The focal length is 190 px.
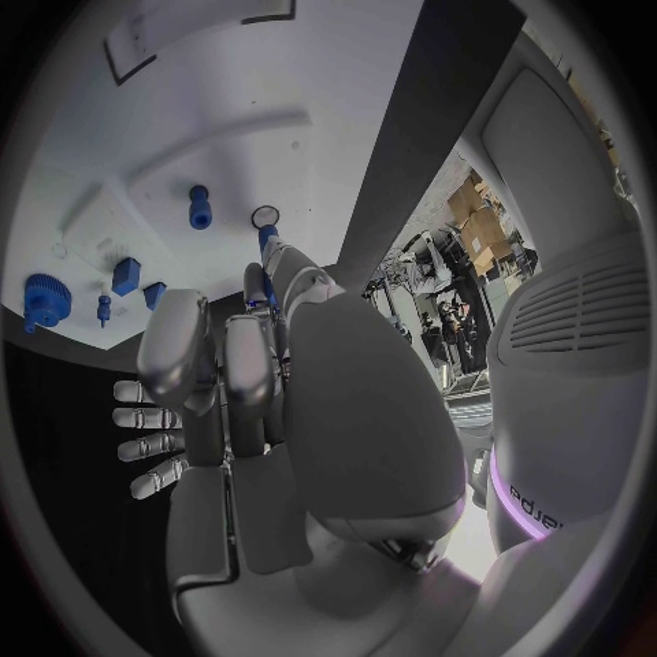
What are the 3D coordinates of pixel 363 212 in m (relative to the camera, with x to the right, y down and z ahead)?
(0.041, -0.095, 0.174)

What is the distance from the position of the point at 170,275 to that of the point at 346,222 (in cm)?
17.8

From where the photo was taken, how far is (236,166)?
8.4cm

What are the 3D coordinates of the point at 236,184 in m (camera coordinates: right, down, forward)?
(-0.054, -0.071, 0.094)

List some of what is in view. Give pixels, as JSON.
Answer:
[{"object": "blue peg", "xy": [267, 236]}]

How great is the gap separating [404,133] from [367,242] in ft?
0.432

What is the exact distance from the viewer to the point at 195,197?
0.081 metres

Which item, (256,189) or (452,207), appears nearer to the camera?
(256,189)

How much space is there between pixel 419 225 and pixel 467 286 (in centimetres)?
104.0

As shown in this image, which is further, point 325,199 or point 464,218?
point 464,218

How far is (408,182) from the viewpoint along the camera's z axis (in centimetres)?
14.9

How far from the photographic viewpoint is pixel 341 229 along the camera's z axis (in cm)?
18.2

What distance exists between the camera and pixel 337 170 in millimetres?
116

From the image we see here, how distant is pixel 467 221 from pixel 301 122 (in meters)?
2.349

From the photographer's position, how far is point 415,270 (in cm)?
238.4

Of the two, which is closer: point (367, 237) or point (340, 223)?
point (340, 223)

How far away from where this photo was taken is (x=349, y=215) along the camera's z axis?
16.7cm

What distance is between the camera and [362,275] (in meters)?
0.321
